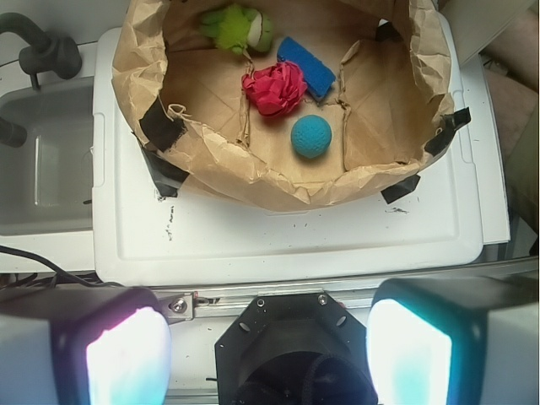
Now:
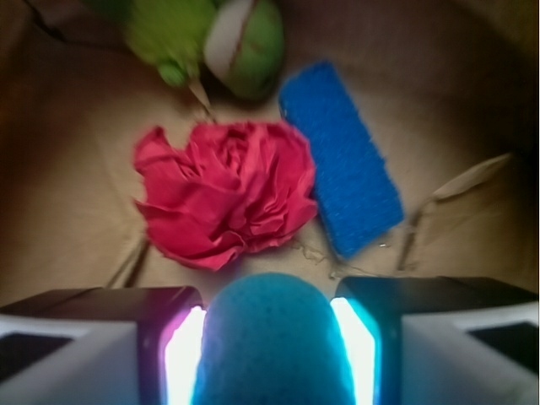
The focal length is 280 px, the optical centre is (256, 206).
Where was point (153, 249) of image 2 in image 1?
[250, 119]
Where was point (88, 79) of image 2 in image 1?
[192, 65]
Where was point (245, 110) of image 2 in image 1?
[262, 57]
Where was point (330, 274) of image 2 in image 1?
[317, 105]
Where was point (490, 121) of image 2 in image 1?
[356, 30]
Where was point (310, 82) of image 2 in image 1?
[287, 38]
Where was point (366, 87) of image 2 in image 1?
[306, 33]
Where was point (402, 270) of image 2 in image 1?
[341, 93]
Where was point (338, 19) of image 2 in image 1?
[287, 10]
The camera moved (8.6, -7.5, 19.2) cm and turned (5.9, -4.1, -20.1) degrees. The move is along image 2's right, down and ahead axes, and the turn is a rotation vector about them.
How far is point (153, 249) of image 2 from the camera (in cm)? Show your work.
In image 1: (250, 119)
Lens distortion: small
Corrected for the turn = (250, 119) rotated by (-5.9, 4.1, 20.1) degrees = (294, 155)
Parallax in x = 294 - 153 = 141 px
Pixels from centre = 294 - 256 = 38 px
Depth = (focal length * move right - pixels from centre * move ahead) / parallax = (280 * 8.6 - 38 * 19.2) / 141 = (2408 - 729.6) / 141 = 1678.4 / 141 = 11.9 cm
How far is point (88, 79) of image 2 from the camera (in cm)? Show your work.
In image 1: (192, 65)
Lens distortion: too large to triangulate
Estimated depth ~ 13.1 cm
